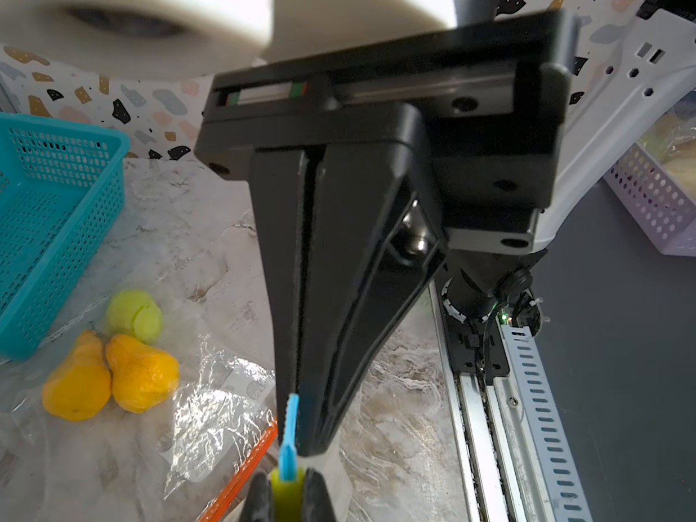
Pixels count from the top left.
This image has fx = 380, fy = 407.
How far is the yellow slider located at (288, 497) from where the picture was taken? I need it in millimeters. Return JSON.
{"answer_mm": 88}

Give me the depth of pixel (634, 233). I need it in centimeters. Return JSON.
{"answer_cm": 70.6}

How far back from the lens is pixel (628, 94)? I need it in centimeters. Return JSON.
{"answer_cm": 35.4}

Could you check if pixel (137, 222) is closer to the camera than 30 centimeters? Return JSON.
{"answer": false}

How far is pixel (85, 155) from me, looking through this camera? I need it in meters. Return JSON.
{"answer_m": 0.544}

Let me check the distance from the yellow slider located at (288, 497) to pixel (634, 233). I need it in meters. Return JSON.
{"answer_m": 0.784}

